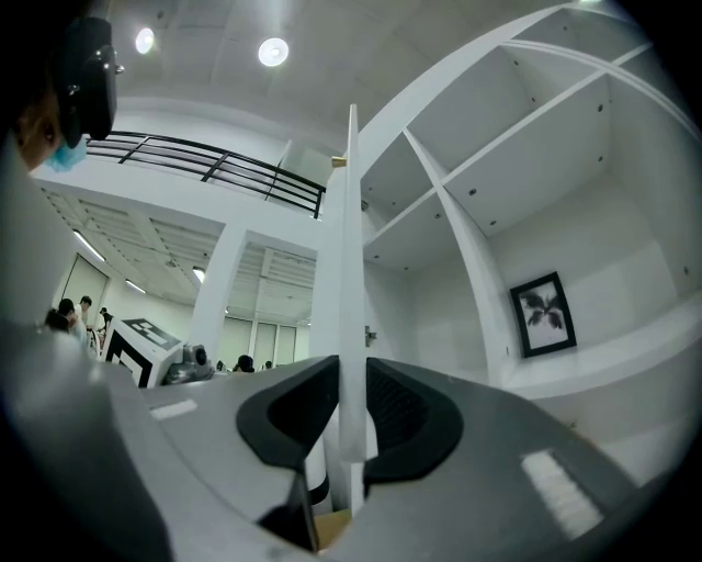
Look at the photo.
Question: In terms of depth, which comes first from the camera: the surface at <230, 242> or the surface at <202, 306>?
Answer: The surface at <202, 306>.

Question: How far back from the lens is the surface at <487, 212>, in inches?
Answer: 11.0 in.

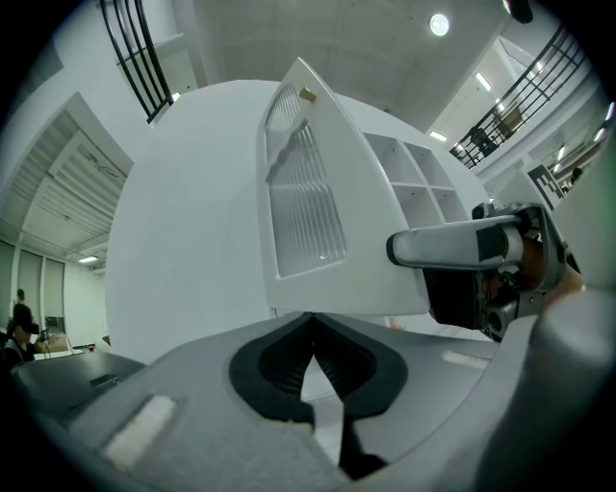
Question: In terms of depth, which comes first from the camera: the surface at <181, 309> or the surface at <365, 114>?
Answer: The surface at <181, 309>.

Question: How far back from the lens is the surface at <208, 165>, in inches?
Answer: 25.1 in.

